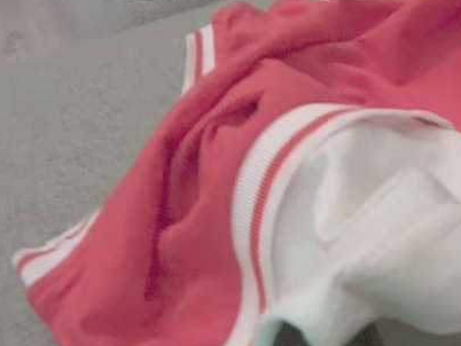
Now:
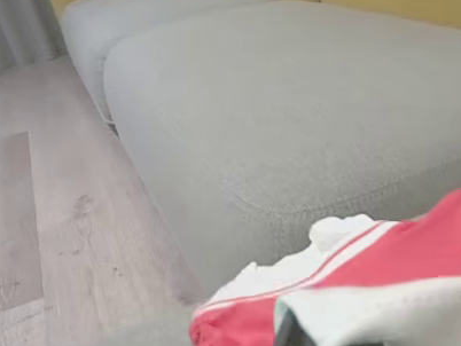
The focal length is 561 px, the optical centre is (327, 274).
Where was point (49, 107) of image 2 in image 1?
out of view
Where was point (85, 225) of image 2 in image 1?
[14, 61]
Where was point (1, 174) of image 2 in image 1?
out of view
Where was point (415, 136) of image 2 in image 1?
out of view
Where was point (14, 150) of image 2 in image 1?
out of view
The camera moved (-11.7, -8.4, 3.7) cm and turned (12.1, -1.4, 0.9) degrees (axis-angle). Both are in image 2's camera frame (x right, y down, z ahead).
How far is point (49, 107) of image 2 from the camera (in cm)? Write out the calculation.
Same point in image 1: out of view, so can't triangulate
Estimated depth ≈ 221.2 cm
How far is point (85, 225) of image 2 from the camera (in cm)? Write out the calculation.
Same point in image 1: (14, 61)
Lens distortion: too large to triangulate
Estimated depth ≈ 131.6 cm
